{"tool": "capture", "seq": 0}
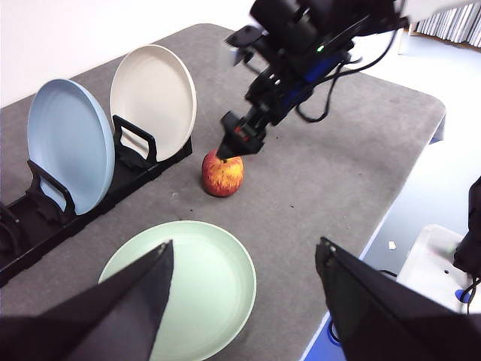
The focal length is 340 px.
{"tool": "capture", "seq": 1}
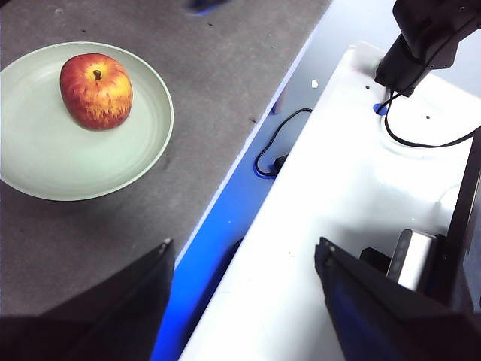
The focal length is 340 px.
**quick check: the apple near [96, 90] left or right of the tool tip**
left

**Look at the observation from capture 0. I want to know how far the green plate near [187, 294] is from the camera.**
17.4 inches

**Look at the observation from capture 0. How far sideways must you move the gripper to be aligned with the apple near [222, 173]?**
left: 1.4 inches

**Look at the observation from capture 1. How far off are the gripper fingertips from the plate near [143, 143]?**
11.2 inches

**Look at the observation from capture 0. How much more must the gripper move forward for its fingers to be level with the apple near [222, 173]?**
15.3 inches

